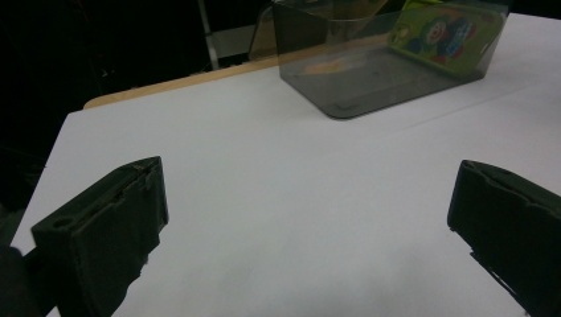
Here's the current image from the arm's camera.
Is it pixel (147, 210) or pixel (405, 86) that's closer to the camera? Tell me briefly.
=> Pixel (147, 210) sits closer.
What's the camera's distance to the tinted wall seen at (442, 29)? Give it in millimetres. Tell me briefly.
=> Its depth is about 287 mm.
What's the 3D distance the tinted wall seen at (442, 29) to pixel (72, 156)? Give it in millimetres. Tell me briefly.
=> It comes to 400 mm.
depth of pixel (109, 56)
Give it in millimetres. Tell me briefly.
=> The camera is 1601 mm from pixel (109, 56).
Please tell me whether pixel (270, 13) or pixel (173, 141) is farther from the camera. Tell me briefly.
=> Pixel (270, 13) is deeper.
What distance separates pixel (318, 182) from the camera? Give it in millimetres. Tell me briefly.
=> Approximately 233 mm.
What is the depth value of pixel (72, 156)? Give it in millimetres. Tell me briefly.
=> It's roughly 295 mm from the lens.
